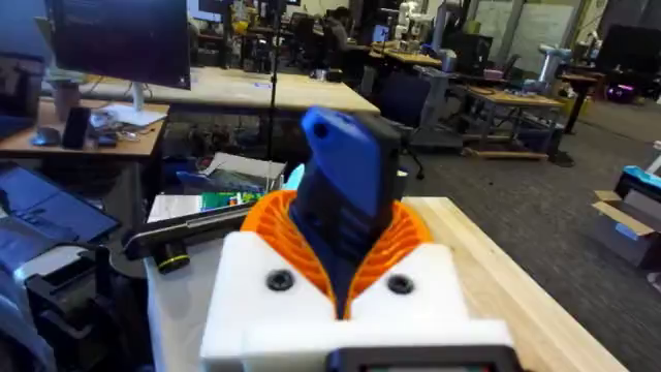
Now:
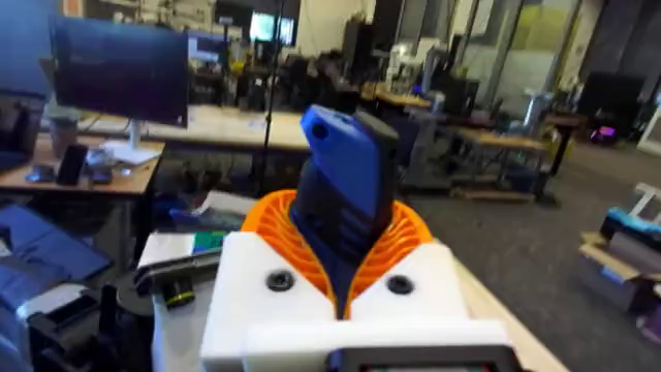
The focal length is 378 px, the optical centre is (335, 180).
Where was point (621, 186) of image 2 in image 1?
[638, 143]
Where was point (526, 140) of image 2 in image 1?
[540, 98]
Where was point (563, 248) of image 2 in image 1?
[575, 205]
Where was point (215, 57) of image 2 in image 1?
[217, 17]
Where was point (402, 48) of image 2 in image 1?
[411, 4]
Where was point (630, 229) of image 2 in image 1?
[646, 188]
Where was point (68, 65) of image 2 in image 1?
[64, 26]
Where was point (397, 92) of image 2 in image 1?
[406, 50]
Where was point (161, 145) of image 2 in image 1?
[166, 107]
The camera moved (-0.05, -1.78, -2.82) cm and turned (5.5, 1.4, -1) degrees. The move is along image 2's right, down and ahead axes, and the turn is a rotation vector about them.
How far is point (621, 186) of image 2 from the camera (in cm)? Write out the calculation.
Same point in image 1: (638, 143)
Lens distortion: small
Without the rotation = (638, 143) rotated by (-5.5, -1.4, 1) degrees = (622, 185)
Parallax in x = 622 - 621 = 1 px, too small to triangulate
Estimated depth ~ 607.6 cm
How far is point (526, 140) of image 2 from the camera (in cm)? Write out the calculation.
Same point in image 1: (540, 98)
Lens distortion: small
Without the rotation = (540, 98) rotated by (-5.5, -1.4, 1) degrees = (526, 140)
Parallax in x = 526 - 526 = 0 px, too small to triangulate
Estimated depth ~ 474.4 cm
